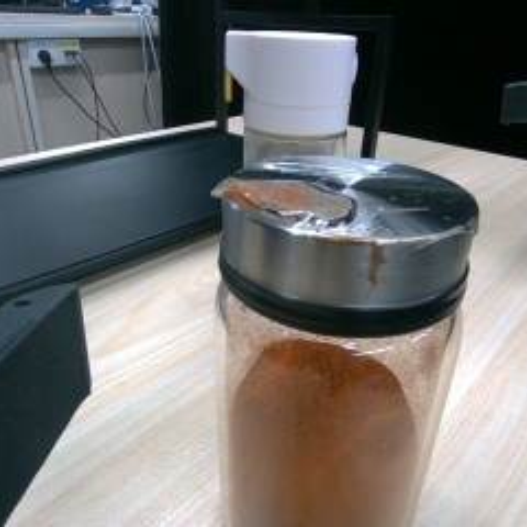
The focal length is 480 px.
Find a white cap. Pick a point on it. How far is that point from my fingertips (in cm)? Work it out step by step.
Where the fingertips would meet: at (312, 295), depth ≈ 11.4 cm
White cap: at (293, 66), depth ≈ 22.9 cm
Forward = object depth - fingertip depth = 22.9 - 11.4 = 11.5 cm
Right of the fingertips ≈ 0.1 cm
Down from the fingertips ≈ -10.2 cm
Total distance = √(forward² + right² + down²) = √(11.5² + 0.1² + (-10.2)²) = 15.4 cm
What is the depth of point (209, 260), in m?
0.310
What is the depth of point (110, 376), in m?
0.211
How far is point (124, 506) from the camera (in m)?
0.157
